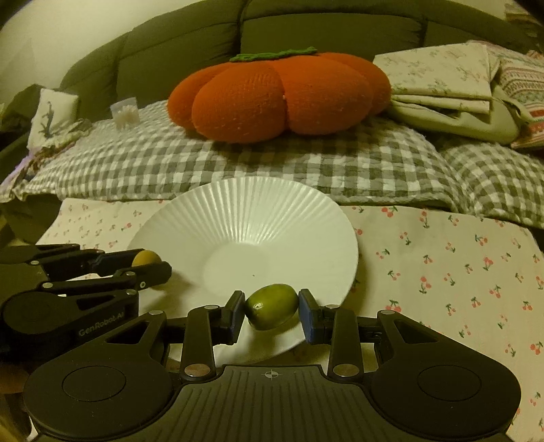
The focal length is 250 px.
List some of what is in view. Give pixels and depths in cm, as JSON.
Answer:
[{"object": "yellow fruit", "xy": [145, 257], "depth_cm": 18.4}, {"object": "green oval fruit", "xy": [272, 307], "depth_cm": 12.7}]

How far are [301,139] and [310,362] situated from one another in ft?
0.89

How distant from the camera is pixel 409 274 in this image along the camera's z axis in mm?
208

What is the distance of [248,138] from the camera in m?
0.29

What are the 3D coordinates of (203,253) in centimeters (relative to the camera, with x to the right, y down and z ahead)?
(-6.9, 1.8, 24.7)

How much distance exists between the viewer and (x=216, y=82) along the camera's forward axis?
281 mm

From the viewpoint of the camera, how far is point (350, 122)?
279mm

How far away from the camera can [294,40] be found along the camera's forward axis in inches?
23.34

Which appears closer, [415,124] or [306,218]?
[306,218]

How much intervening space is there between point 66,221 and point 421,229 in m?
0.56

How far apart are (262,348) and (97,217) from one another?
0.36 metres

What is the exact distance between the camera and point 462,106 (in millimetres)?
292

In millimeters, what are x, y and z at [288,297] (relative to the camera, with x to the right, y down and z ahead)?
(8, 33, 132)

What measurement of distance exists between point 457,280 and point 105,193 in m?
0.51

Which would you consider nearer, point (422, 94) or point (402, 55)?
point (422, 94)

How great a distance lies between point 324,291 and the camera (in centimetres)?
17.4

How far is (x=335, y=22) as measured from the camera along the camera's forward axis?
529 millimetres

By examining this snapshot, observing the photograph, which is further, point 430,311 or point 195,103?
point 195,103
